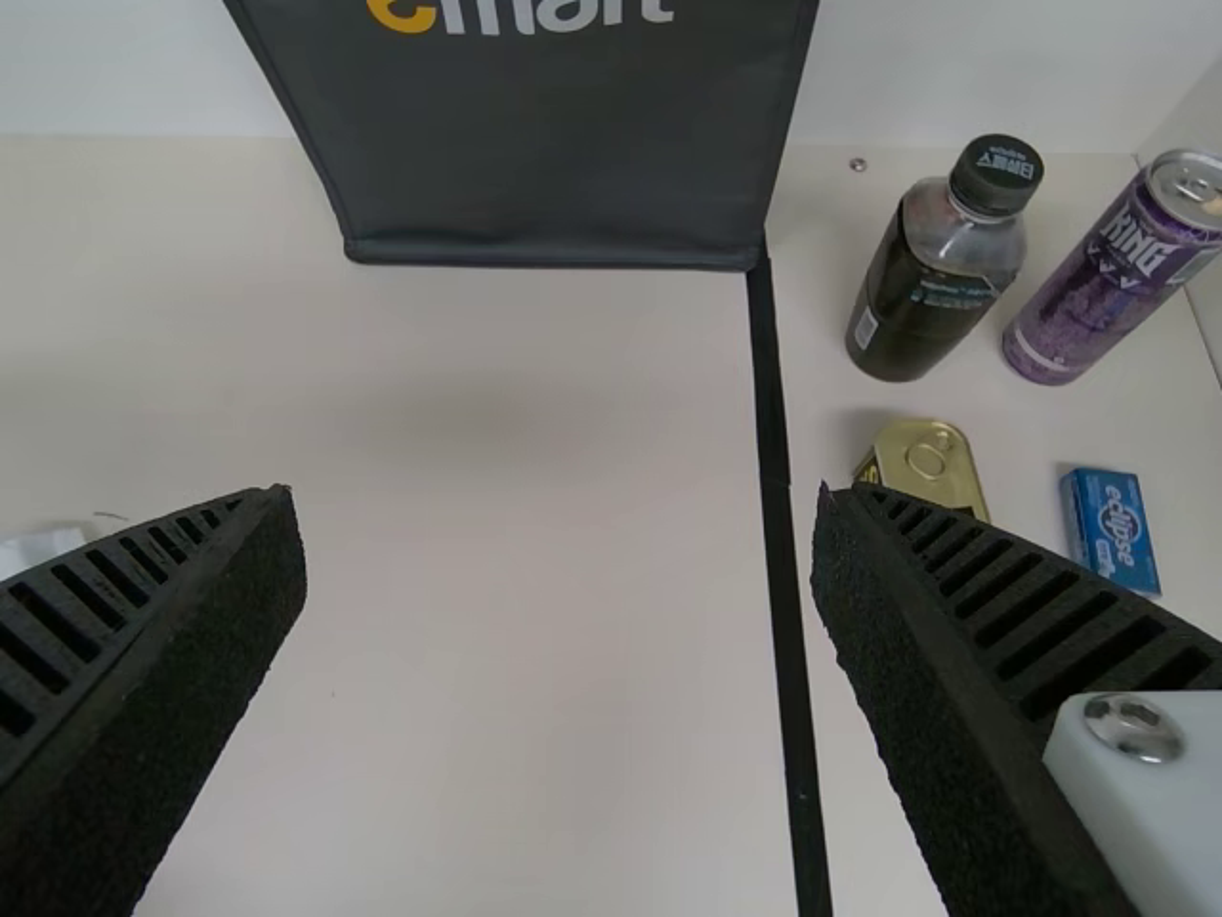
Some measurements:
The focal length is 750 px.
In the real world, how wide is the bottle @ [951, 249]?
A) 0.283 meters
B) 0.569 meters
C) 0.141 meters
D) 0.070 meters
D
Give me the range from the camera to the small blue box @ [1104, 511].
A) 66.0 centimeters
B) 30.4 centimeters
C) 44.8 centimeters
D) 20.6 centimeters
C
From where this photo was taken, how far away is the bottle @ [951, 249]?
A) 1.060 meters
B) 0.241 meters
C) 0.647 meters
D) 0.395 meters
D
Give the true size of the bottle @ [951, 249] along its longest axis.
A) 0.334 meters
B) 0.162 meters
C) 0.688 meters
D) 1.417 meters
B
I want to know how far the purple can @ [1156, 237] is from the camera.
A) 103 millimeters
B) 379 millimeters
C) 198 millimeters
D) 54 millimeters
B
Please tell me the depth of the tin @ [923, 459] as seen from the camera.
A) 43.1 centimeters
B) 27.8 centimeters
A
